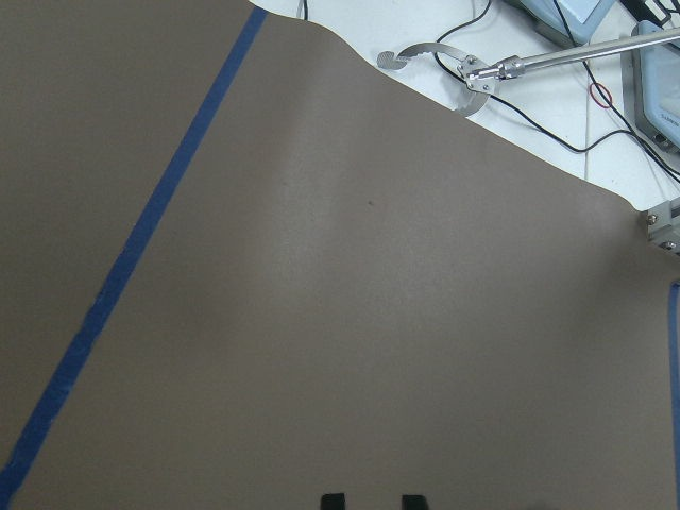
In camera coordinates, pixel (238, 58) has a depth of 33.5 cm.
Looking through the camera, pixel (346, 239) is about 31.6 cm away.
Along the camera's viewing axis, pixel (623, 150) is 65.0 cm out.
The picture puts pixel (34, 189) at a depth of 25.5 cm.
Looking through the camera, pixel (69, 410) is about 22.6 cm away.
